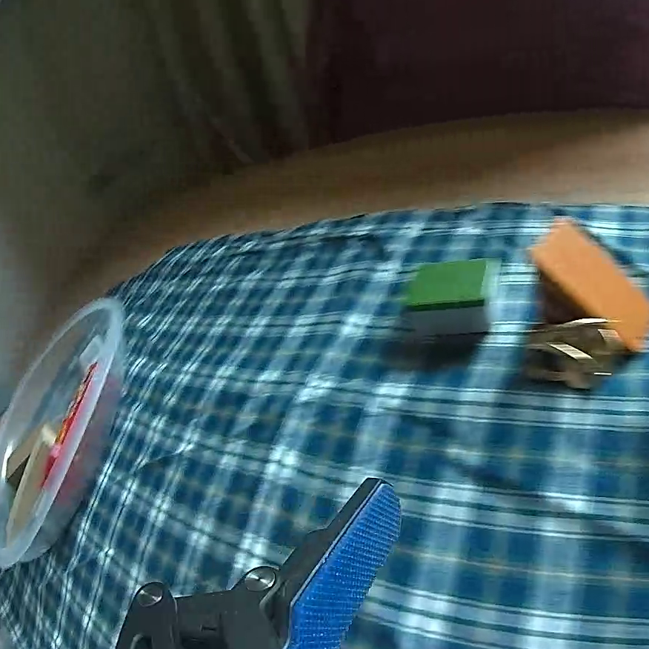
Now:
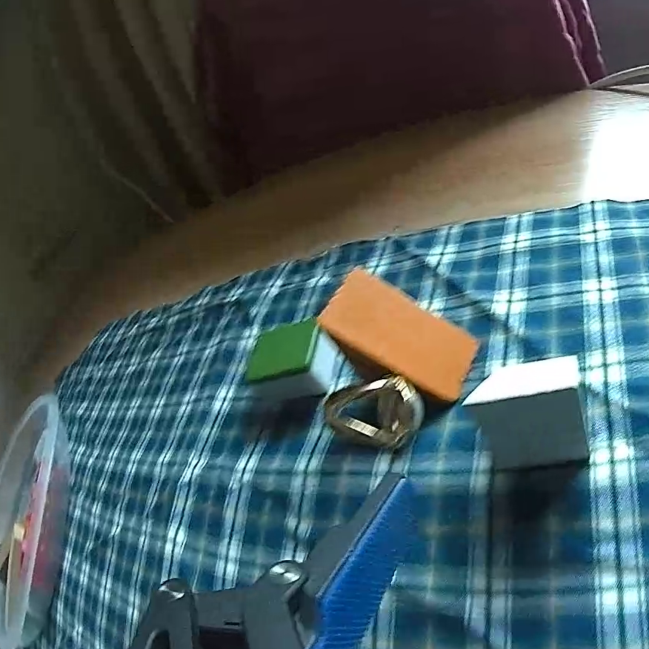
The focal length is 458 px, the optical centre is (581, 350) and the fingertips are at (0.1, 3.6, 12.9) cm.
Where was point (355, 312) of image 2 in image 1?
[565, 255]
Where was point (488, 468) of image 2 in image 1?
out of view
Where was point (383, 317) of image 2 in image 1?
[590, 269]
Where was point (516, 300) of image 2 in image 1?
out of view
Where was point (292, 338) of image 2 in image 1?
[469, 273]
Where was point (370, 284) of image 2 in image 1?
[576, 235]
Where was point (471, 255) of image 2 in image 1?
[634, 233]
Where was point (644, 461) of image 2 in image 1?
out of view
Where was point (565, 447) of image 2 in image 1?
out of view
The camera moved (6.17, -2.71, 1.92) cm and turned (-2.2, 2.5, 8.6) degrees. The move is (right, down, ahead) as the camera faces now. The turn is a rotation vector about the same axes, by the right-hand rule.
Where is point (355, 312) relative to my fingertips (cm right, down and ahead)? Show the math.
In image 1: (565, 255)
Lens distortion: too large to triangulate
Estimated depth ≈ 15.1 cm
Right of the camera ≈ -8.2 cm
Down from the camera ≈ -1.4 cm
From the fingertips = (right, down, depth) − fingertips = (-8.2, -1.4, 15.1) − (0.1, 3.6, 12.9) = (-8.3, -5.0, 2.2) cm
If I closed now, would that point be between the fingertips? no
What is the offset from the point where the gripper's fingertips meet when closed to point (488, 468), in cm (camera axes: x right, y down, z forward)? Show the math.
In image 1: out of view, so can't triangulate
Estimated depth ≈ 14.4 cm
Right of the camera ≈ -3.0 cm
Down from the camera ≈ 3.9 cm
From the fingertips = (right, down, depth) − fingertips = (-3.0, 3.9, 14.4) − (0.1, 3.6, 12.9) = (-3.1, 0.3, 1.5) cm
If I closed now, would that point be between the fingertips? maybe
